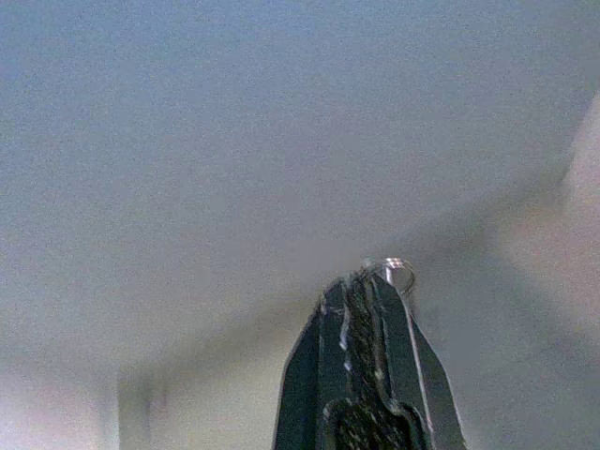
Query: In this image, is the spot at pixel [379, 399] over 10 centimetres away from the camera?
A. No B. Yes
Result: A
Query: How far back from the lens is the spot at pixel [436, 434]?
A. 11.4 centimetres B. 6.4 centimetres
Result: B
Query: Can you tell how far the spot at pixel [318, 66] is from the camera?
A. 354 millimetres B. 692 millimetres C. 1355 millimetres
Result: A
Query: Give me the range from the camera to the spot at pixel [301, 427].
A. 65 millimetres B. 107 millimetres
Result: A
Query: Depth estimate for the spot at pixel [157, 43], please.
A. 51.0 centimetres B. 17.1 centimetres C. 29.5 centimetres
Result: C
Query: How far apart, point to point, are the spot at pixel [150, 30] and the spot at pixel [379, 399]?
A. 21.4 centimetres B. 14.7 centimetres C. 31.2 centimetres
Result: C
